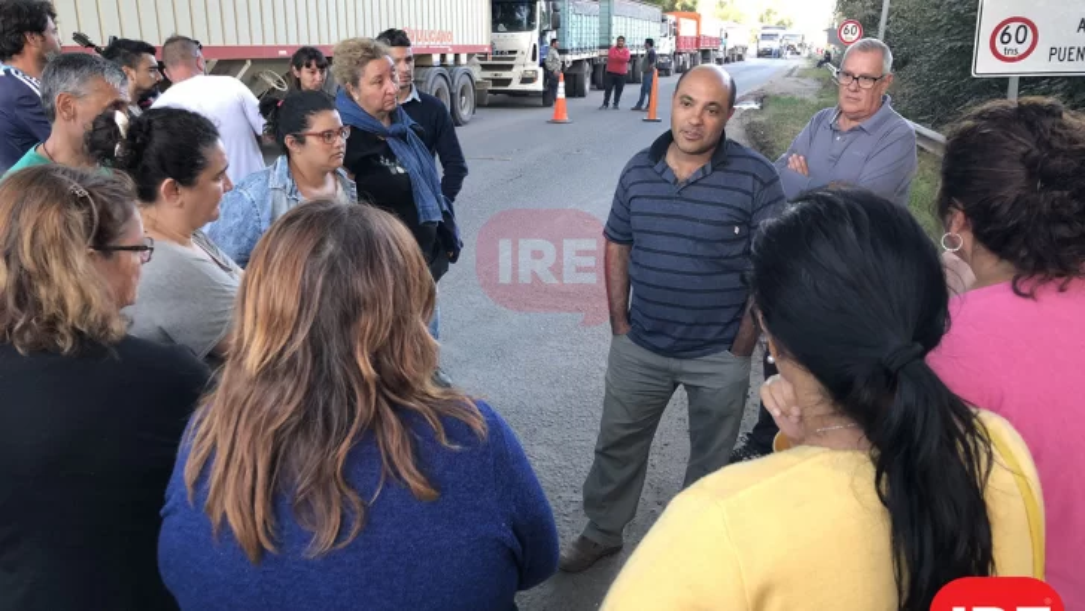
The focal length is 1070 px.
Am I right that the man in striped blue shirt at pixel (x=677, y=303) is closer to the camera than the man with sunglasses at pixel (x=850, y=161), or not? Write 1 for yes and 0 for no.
1
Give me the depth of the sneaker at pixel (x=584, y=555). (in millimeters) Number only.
3805
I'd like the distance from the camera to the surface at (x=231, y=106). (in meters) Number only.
5.320
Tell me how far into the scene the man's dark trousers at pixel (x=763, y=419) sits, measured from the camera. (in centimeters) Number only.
443.7
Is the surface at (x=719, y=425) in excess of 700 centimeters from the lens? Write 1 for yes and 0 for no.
0
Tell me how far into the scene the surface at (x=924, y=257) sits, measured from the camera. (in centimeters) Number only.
211.3
